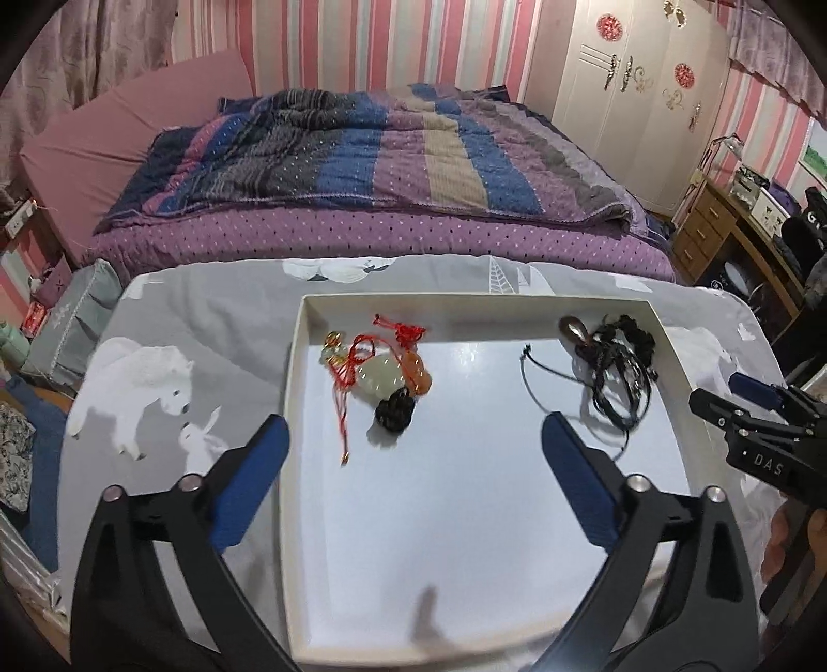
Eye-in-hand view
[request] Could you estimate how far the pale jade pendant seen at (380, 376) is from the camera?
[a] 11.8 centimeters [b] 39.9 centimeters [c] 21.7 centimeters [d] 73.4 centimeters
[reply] c
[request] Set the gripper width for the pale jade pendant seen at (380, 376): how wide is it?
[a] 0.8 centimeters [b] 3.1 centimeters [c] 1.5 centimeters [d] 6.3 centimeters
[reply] b
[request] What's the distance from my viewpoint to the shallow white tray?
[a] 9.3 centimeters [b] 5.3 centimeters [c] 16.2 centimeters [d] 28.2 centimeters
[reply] c
